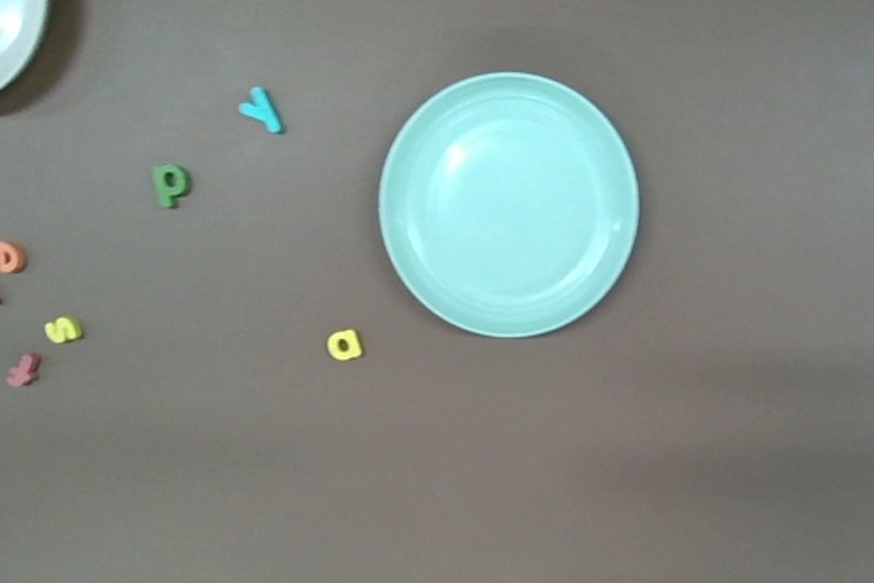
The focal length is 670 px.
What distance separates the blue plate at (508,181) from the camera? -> 52.6 centimeters.
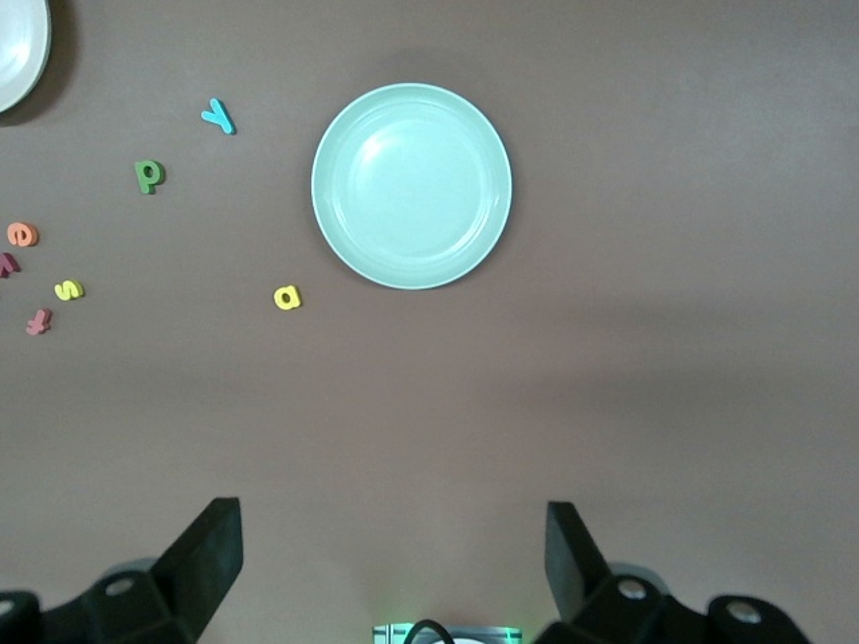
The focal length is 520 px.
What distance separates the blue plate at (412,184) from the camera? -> 53.2 centimeters.
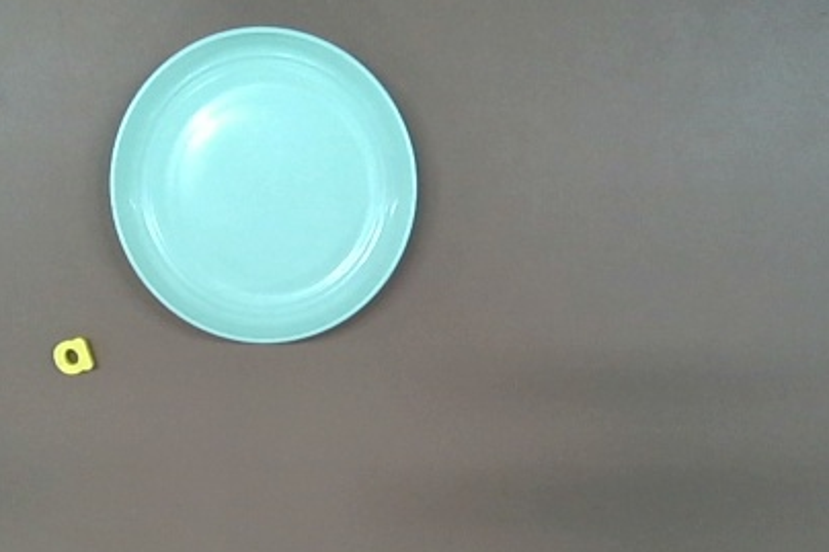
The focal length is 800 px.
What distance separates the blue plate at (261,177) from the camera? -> 53.0 centimeters.
